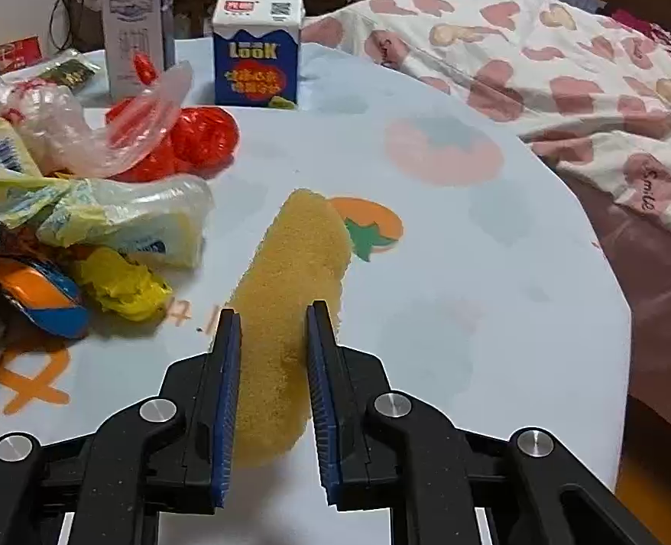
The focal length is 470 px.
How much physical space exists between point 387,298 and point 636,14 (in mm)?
3309

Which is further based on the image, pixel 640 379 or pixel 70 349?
pixel 640 379

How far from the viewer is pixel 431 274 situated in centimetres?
25.2

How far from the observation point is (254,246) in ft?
0.838

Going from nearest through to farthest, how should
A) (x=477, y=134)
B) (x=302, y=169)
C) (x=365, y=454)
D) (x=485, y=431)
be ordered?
(x=365, y=454) → (x=485, y=431) → (x=302, y=169) → (x=477, y=134)

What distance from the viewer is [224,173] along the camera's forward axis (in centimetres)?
30.0

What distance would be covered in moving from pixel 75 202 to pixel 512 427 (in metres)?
0.210

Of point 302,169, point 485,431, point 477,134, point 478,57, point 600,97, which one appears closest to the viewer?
point 485,431

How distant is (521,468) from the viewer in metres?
0.065

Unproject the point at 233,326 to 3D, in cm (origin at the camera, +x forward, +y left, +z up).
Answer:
(10.8, 2.4, -1.3)

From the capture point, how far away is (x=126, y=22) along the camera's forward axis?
0.318m

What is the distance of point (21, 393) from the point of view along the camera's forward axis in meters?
0.169

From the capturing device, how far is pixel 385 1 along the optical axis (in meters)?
0.940

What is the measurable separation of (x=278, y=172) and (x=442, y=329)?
0.154 m

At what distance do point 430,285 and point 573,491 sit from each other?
189mm

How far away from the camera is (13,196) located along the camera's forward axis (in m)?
0.158

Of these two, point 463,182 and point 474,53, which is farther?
point 474,53

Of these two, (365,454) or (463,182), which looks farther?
(463,182)

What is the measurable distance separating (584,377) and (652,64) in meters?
1.067

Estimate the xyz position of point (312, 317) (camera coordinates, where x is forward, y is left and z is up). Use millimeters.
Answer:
(116, 5, -11)

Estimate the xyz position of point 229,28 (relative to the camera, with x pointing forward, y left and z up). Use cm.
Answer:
(33.2, 8.1, 19.3)

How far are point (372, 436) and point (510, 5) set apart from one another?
4.138 feet

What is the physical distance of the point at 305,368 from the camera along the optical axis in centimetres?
11.8
